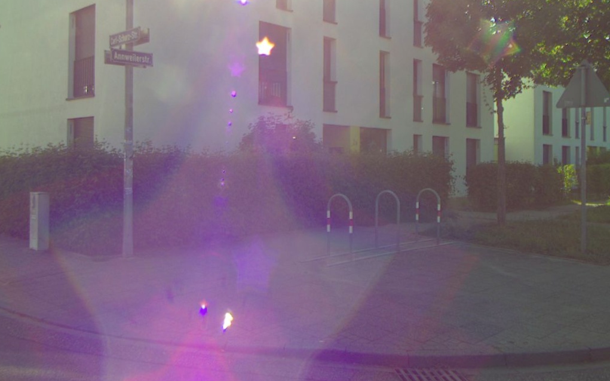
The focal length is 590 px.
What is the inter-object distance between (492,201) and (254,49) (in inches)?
317

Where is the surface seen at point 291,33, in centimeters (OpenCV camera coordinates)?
(-43, -459, 1787)

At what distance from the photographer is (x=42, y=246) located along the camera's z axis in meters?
9.04

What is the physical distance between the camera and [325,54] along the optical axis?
19128 millimetres

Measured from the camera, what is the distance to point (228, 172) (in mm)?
10710

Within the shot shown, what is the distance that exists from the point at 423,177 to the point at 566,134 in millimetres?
24339

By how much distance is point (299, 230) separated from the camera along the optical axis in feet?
37.4

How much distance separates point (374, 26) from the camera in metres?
21.2

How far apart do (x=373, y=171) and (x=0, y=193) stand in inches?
316

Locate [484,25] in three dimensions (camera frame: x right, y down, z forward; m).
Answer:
(3.62, -3.26, 12.56)

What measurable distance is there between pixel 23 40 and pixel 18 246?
10.7m

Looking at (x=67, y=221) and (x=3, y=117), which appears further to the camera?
(x=3, y=117)

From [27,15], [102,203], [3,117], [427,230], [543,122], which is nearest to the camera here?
[102,203]

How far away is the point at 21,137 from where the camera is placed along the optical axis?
17401mm

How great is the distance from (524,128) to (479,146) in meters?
6.63

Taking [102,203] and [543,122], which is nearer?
[102,203]

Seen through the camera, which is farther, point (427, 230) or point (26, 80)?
point (26, 80)

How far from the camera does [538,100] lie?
108ft

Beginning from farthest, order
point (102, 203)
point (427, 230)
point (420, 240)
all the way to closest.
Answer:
point (427, 230) > point (420, 240) > point (102, 203)

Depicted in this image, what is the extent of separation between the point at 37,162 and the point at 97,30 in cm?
588

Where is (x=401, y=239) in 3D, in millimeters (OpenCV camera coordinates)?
(1475, 718, 9685)

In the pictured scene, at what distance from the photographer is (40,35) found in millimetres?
16477

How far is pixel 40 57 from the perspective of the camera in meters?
16.5
